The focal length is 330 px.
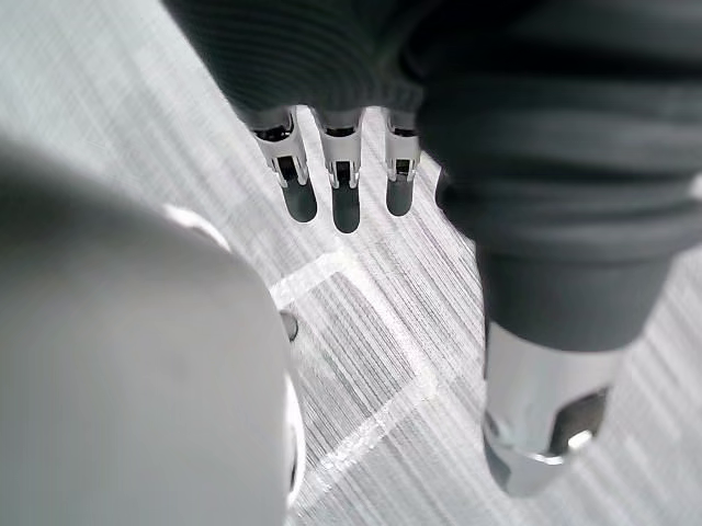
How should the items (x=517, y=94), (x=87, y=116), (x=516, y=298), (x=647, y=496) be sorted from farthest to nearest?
(x=647, y=496)
(x=87, y=116)
(x=516, y=298)
(x=517, y=94)

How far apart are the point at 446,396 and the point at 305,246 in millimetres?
359

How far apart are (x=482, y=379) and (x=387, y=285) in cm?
24.6

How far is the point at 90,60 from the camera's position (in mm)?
498

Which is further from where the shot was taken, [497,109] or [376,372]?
[376,372]

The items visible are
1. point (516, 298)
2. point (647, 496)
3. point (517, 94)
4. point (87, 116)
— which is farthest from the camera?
point (647, 496)

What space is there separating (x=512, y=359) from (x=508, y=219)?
0.048 m

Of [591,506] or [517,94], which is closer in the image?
[517,94]

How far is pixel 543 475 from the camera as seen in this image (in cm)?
12.5

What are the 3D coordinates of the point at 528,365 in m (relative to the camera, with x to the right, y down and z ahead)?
(0.047, 0.026, 0.094)

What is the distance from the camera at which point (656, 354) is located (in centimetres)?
72.8

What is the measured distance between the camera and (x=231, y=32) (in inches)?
2.47

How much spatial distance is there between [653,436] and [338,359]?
0.697m

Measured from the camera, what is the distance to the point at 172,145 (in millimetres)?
513

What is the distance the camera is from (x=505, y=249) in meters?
0.073

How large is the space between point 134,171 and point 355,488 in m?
0.591

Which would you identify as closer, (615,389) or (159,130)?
(159,130)

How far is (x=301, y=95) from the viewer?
82mm

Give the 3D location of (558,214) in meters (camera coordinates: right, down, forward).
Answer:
(0.038, -0.011, 0.063)

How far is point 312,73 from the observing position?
70mm

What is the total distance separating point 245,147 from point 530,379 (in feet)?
1.831

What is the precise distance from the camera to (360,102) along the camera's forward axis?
79 millimetres

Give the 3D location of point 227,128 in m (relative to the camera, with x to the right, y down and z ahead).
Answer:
(-0.215, -0.235, 0.540)
